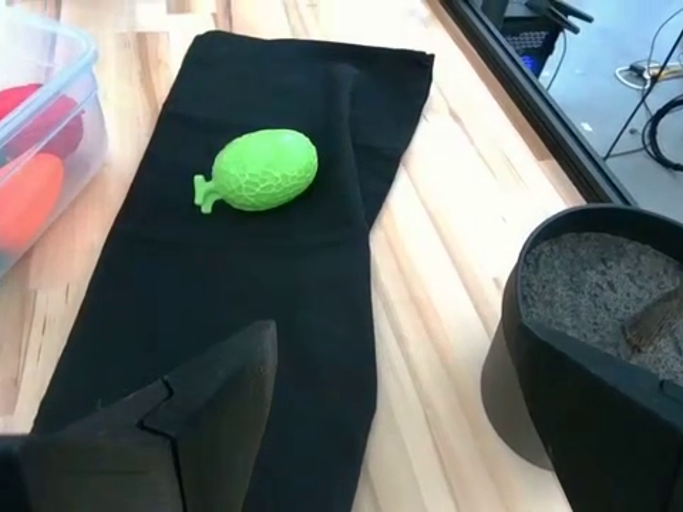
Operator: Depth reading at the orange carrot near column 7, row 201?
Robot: 25.0 centimetres.
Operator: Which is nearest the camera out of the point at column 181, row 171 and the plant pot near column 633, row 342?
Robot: It's the plant pot near column 633, row 342.
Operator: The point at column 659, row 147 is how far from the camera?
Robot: 168.7 centimetres from the camera.
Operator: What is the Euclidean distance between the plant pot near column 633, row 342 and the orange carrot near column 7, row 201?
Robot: Just about 31.1 centimetres.
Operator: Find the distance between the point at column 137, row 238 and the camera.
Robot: Around 28.8 centimetres.
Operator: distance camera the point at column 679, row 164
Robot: Maybe 161.8 centimetres.
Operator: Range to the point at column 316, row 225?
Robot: It's roughly 29.8 centimetres from the lens.
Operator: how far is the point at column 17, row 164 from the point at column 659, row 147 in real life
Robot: The distance is about 201.7 centimetres.
